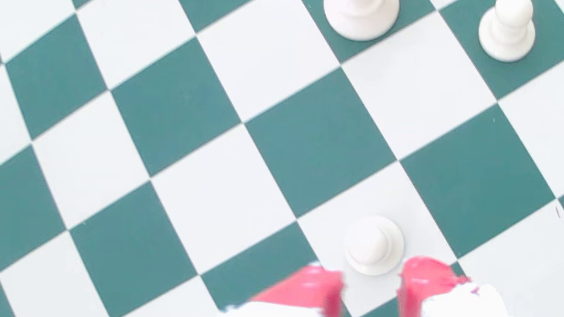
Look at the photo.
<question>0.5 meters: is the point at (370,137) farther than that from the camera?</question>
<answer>No.</answer>
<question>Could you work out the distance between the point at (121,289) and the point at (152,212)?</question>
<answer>2.9 centimeters.</answer>
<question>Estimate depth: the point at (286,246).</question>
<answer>22.7 centimeters.</answer>
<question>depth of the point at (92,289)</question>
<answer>23.9 centimeters.</answer>
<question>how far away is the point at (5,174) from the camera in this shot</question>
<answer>25.4 centimeters.</answer>
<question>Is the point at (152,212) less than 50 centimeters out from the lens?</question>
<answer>Yes.</answer>
